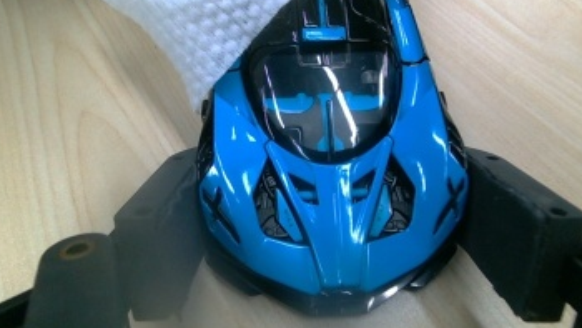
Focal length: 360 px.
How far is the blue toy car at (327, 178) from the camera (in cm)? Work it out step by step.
Real size ≈ 6.8 cm
Edges: (272, 19), (372, 307)
Apparent size = √((372 - 272)² + (307 - 19)²) = 305 px
Distance from the camera = focal length · real size / apparent size = 360 · 6.8 / 305 = 8.0 cm
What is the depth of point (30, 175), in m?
0.115
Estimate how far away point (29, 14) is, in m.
0.153
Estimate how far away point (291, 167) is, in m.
0.077
